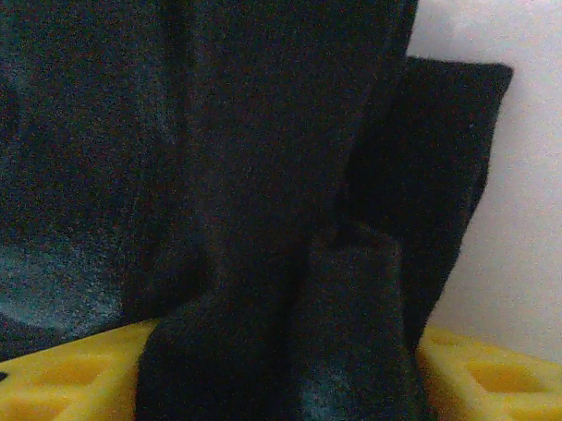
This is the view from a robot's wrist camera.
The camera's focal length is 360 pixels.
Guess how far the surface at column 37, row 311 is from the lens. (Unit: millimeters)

about 102 mm

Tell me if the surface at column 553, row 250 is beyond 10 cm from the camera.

no

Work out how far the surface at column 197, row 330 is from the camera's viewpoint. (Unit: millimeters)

about 68 mm

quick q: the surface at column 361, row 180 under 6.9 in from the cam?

yes

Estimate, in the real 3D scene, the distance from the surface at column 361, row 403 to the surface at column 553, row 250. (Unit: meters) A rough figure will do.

about 0.05 m

